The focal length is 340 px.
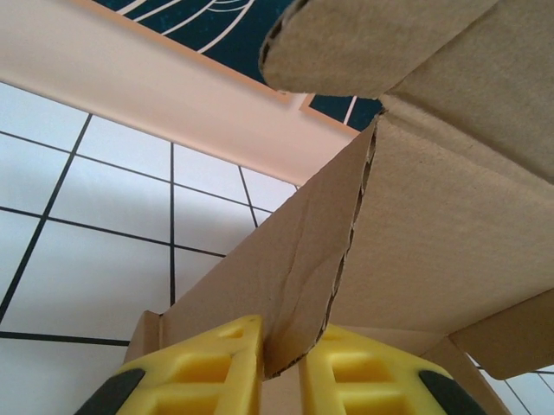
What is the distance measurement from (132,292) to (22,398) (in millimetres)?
88

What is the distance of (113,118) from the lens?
453 mm

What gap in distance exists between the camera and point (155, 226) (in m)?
0.313

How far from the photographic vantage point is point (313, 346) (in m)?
0.073

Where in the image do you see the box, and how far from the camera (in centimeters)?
(450,216), 14.0 centimeters

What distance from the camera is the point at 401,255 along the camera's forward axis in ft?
0.537

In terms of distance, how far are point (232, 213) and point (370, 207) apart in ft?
0.927

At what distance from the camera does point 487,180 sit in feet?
0.399

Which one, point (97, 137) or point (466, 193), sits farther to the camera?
point (97, 137)

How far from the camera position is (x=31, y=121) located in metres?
0.341

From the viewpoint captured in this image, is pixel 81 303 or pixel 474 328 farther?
pixel 474 328

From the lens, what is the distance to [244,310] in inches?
4.35

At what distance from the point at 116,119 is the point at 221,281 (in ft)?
1.303

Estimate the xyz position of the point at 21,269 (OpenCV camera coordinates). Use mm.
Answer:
(-164, 39, 219)

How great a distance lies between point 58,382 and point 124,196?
17.8 cm

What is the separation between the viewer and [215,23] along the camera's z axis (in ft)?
1.377

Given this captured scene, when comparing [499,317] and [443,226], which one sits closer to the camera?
[443,226]

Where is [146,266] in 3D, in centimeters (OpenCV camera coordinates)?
(-10.2, 4.6, 27.1)
